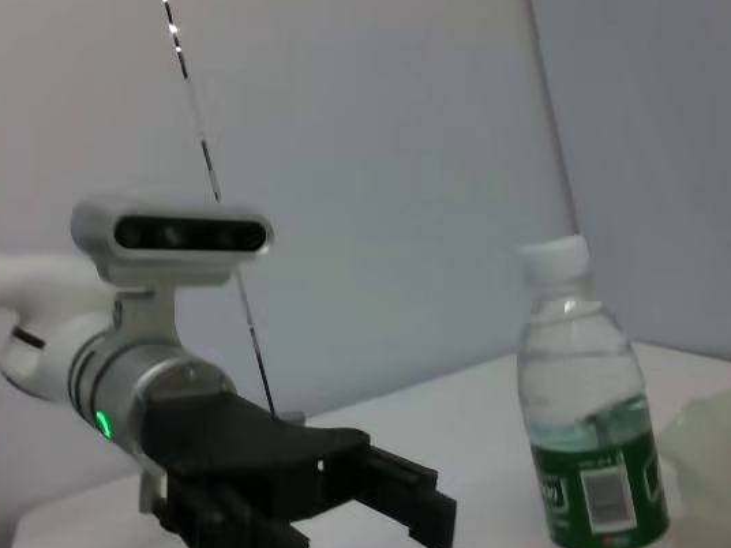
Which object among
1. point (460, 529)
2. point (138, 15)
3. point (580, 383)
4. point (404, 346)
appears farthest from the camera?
point (404, 346)

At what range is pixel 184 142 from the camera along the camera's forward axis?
0.788 meters

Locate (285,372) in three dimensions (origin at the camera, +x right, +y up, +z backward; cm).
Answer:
(-8.1, -10.0, -83.4)

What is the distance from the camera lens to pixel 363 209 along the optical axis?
836 mm

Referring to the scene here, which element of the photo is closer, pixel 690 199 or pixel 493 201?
pixel 690 199

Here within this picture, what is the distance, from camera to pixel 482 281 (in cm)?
87.2

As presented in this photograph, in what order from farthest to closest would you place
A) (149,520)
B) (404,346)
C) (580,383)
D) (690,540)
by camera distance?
(404,346)
(149,520)
(690,540)
(580,383)

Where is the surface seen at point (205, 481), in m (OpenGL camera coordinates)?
(-0.061, -0.079, -0.314)

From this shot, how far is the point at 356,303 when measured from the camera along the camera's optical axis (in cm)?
84.4

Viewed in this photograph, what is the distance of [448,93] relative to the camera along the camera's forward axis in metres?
0.844

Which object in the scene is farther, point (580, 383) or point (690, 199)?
point (690, 199)

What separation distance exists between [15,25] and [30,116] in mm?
79

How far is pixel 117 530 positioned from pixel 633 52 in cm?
58.3

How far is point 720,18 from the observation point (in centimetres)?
63.2

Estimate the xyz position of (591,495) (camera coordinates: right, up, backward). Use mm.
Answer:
(105, -103, -386)

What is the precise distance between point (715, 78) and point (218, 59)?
43.8 cm

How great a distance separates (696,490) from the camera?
401 millimetres

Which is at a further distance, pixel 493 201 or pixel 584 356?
pixel 493 201

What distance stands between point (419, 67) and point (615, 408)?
0.529 metres

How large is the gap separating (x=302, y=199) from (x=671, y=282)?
357mm

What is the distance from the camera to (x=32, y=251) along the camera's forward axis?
74.1cm

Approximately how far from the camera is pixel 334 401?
84.8cm

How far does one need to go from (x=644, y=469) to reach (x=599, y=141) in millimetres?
476
